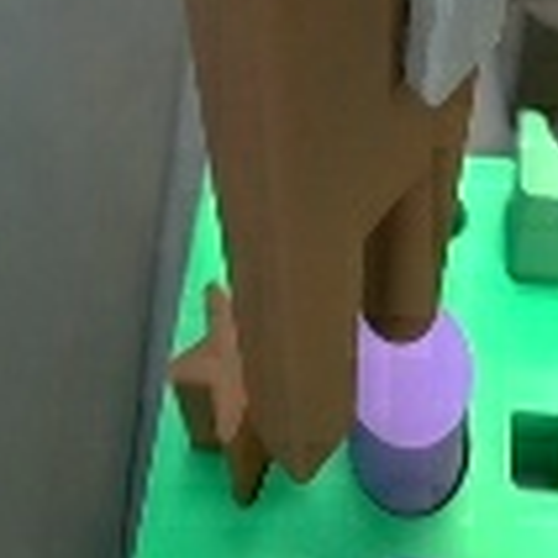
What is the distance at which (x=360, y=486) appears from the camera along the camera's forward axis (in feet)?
1.173

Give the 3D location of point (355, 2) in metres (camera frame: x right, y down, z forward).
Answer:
(0.013, -0.034, 0.133)

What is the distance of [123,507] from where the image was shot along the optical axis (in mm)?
409

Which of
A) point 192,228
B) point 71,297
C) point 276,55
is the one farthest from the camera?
point 192,228

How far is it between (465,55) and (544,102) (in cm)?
35.1

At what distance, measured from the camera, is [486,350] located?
37.7 centimetres

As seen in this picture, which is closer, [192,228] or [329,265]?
[329,265]

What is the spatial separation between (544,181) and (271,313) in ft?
0.684

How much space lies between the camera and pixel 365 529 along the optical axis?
350 mm

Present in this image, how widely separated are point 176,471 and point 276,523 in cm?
4.8

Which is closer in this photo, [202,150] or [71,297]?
[71,297]

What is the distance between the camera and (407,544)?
34.6 centimetres

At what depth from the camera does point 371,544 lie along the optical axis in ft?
1.141

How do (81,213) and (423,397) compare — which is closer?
(423,397)

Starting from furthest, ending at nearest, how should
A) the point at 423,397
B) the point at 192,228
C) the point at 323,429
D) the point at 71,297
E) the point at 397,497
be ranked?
the point at 192,228, the point at 71,297, the point at 397,497, the point at 423,397, the point at 323,429

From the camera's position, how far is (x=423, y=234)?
214 millimetres

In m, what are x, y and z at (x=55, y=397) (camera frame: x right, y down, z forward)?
(-0.104, 0.040, 0.400)

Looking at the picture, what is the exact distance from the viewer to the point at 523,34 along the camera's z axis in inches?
17.18

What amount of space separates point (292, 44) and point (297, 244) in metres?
0.044

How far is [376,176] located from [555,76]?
322 mm

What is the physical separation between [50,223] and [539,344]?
243 mm

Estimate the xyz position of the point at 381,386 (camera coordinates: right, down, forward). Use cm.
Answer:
(4.0, 3.0, 31.9)

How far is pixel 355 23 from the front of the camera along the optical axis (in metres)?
0.136
